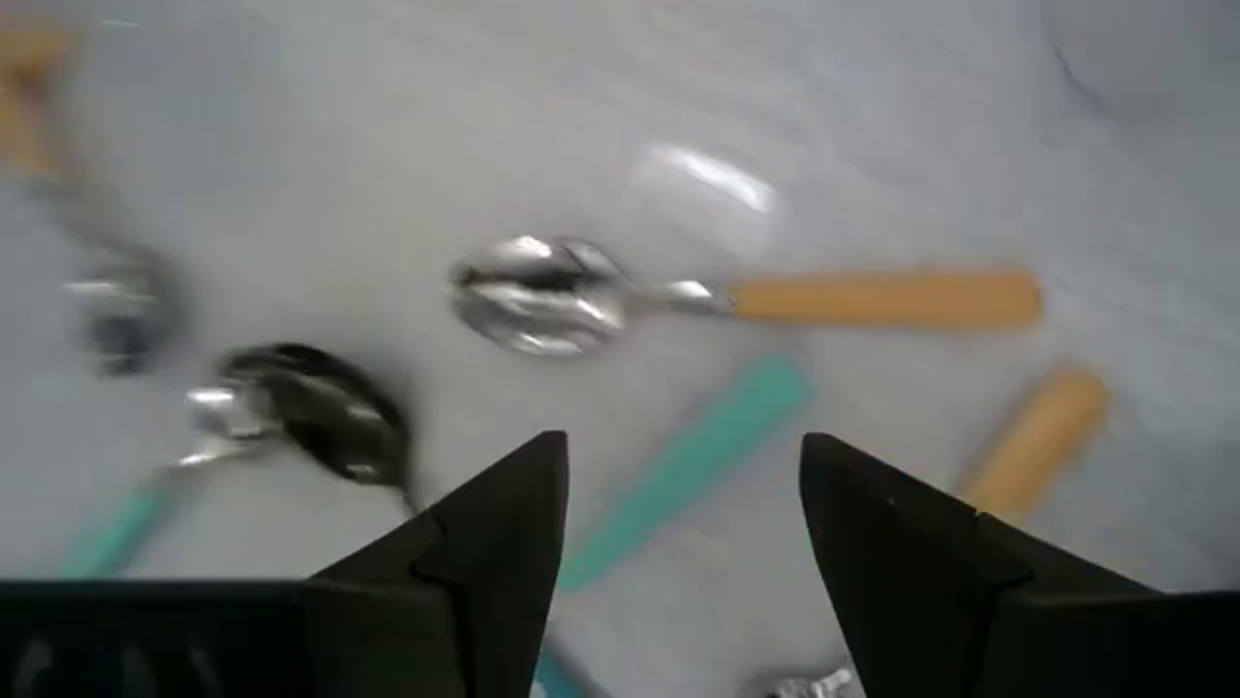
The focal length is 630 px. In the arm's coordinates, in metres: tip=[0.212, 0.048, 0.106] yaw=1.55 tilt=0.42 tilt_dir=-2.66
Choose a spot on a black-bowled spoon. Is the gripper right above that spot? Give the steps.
Black-bowled spoon: pixel (320, 415)
Where the gripper would land: (728, 407)
Error right in the image ~ -0.159 m
Error up in the image ~ -0.006 m
Image right, in the arm's axes = (cos(yaw), sin(yaw)) = (cos(1.55), sin(1.55)) = (0.021, 1.000)
Image up, in the arm's axes = (-sin(yaw), cos(yaw)) = (-1.000, 0.021)
Move = error right * image right + error up * image up = -0.159 * (0.021, 1.000) + (-0.006) * (-1.000, 0.021) = (0.003, -0.159) m
New position = tip + move = (0.212, 0.048) + (0.003, -0.159) = (0.215, -0.111) m
Distance to move = sqrt(0.003**2 + (-0.159)**2) = 0.159 m
Lined up (within 0.02 m)? 0.159 >= 0.02, so no
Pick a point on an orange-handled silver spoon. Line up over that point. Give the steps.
Orange-handled silver spoon: pixel (737, 299)
Where the gripper would land: (728, 407)
Error right in the image ~ 0.002 m
Error up in the image ~ 0.038 m
Image right, in the arm's axes = (cos(yaw), sin(yaw)) = (cos(1.55), sin(1.55)) = (0.021, 1.000)
Image up, in the arm's axes = (-sin(yaw), cos(yaw)) = (-1.000, 0.021)
Move = error right * image right + error up * image up = 0.002 * (0.021, 1.000) + 0.038 * (-1.000, 0.021) = (-0.038, 0.003) m
New position = tip + move = (0.212, 0.048) + (-0.038, 0.003) = (0.174, 0.051) m
Distance to move = sqrt((-0.038)**2 + 0.003**2) = 0.038 m
Lined up already (within 0.02 m)? 0.038 >= 0.02, so no
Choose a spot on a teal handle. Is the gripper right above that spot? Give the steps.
Teal handle: pixel (688, 466)
Where the gripper would land: (728, 407)
Error right in the image ~ -0.015 m
Error up in the image ~ -0.021 m
Image right, in the arm's axes = (cos(yaw), sin(yaw)) = (cos(1.55), sin(1.55)) = (0.021, 1.000)
Image up, in the arm's axes = (-sin(yaw), cos(yaw)) = (-1.000, 0.021)
Move = error right * image right + error up * image up = -0.015 * (0.021, 1.000) + (-0.021) * (-1.000, 0.021) = (0.021, -0.015) m
New position = tip + move = (0.212, 0.048) + (0.021, -0.015) = (0.233, 0.033) m
Distance to move = sqrt(0.021**2 + (-0.015)**2) = 0.026 m
Lined up (within 0.02 m)? 0.026 >= 0.02, so no
